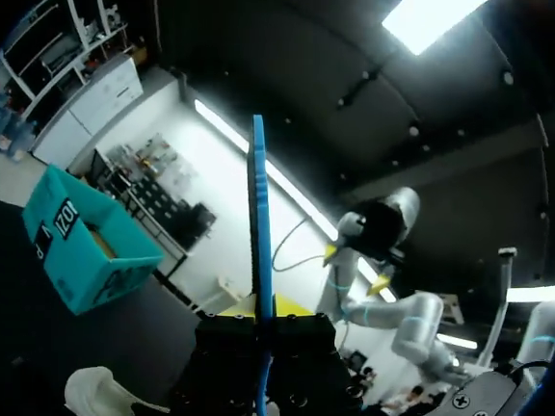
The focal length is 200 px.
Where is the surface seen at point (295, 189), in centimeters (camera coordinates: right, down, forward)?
(27.0, -28.4, 306.8)

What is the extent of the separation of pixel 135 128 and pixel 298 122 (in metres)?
2.863

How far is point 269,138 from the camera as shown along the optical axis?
323.9 centimetres

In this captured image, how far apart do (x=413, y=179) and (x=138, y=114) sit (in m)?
4.130

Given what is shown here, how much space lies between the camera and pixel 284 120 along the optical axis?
3.237 metres

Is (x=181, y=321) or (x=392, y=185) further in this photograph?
(x=392, y=185)

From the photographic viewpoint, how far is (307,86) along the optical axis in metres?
2.377

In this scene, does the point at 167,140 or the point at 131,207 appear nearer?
the point at 131,207

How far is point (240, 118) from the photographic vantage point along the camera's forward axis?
314.2cm

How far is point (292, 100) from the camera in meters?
2.780

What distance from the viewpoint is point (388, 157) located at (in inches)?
92.66

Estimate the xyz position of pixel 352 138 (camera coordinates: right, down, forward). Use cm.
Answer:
(104.1, -97.5, 258.5)

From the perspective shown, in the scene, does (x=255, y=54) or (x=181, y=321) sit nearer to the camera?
(x=181, y=321)

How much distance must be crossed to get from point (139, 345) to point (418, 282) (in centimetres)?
469.1

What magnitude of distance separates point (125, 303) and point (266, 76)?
10.568 feet

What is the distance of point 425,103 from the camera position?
1455 mm

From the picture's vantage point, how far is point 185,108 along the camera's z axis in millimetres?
3303

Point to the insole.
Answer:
[260, 250]
